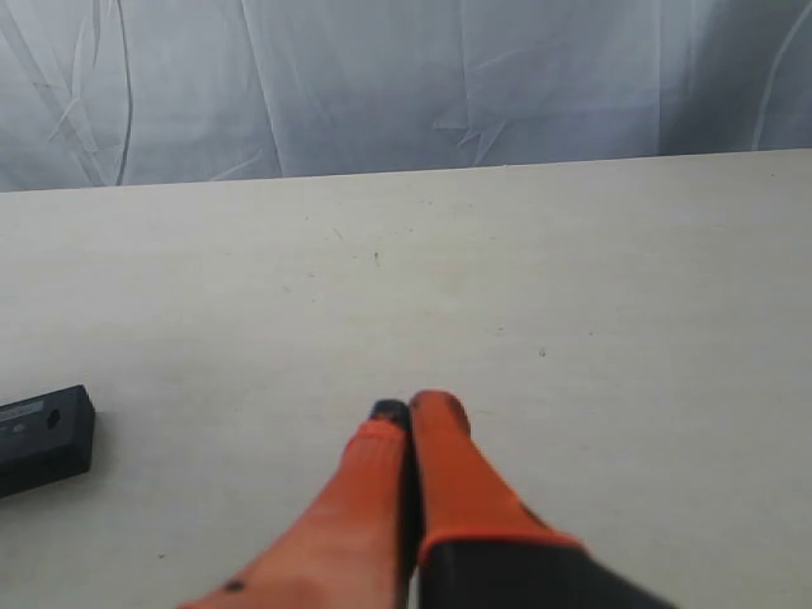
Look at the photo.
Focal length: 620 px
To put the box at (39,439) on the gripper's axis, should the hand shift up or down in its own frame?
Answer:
down
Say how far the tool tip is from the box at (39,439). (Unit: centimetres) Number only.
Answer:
30.9
